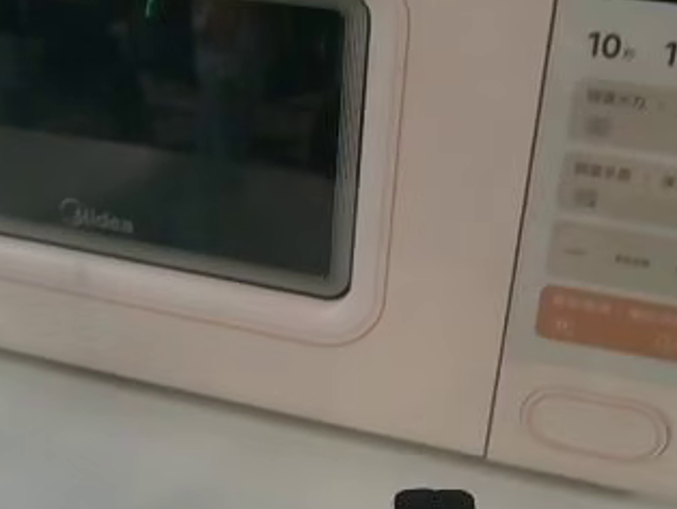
the button at (598, 423) major axis length (cm) ... 6
distance from the orange key at (619, 326) to the button at (598, 423) (cm) ... 4
